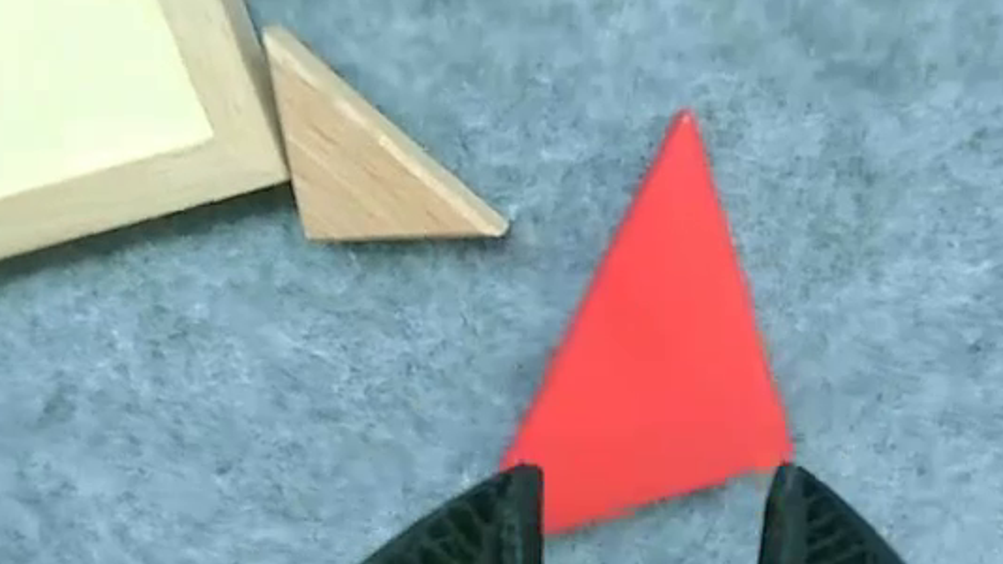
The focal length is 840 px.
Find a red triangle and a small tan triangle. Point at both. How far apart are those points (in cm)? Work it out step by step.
Red triangle: pixel (660, 352), depth ≈ 15.5 cm
Small tan triangle: pixel (361, 162), depth ≈ 13.9 cm
Gap in the image plane ≈ 5.9 cm
Depth gap = 15.5 − 13.9 = 1.6 cm
Straight-line distance = √(gap in the image plane² + depth gap²) = √(5.9² + 1.6²) = 6.1 cm
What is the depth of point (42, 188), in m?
0.14
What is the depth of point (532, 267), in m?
0.15
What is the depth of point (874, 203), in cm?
14.9
